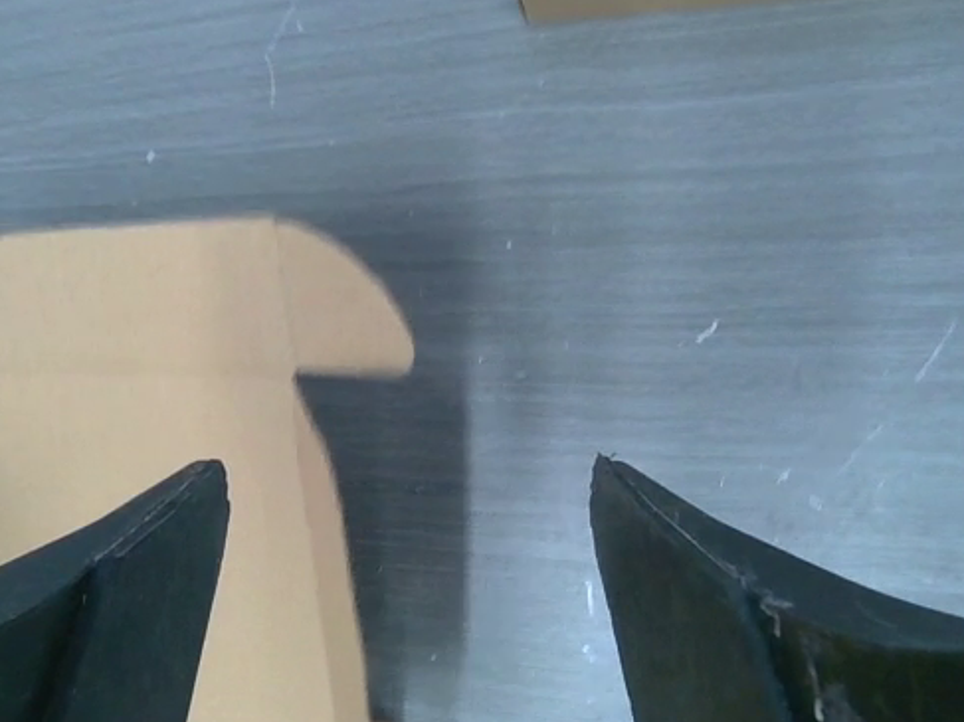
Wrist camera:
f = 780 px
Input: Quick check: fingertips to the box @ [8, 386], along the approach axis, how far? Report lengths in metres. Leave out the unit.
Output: 0.111
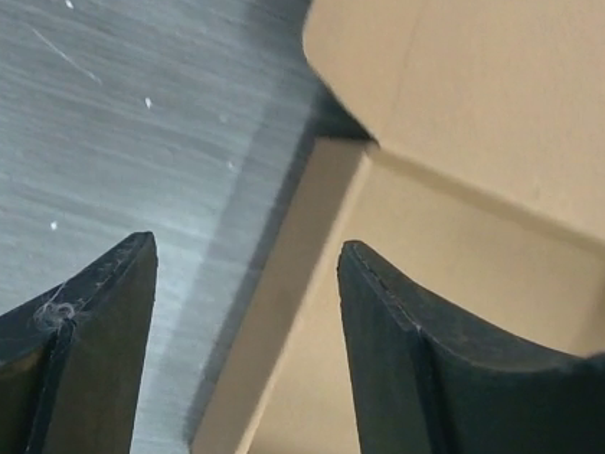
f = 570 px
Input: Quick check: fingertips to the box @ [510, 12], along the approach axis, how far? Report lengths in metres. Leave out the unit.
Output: 0.141
